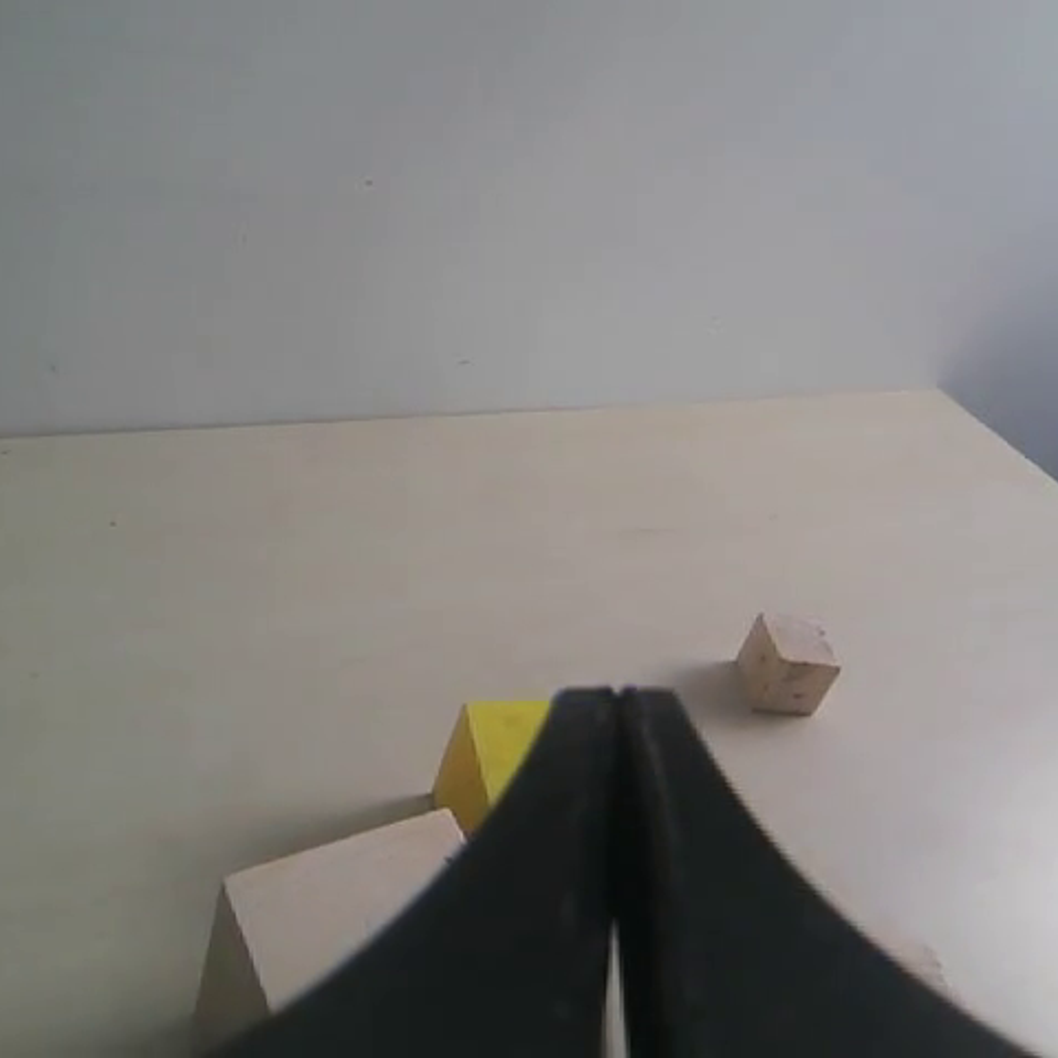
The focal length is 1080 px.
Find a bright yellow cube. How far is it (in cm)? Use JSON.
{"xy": [490, 754], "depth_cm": 44.0}
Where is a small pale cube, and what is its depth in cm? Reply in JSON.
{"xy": [787, 666], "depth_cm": 59.4}
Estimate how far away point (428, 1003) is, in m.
0.062
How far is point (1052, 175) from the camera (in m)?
0.956
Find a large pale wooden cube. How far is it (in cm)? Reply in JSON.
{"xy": [322, 913], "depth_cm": 34.5}
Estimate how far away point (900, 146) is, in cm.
83.3
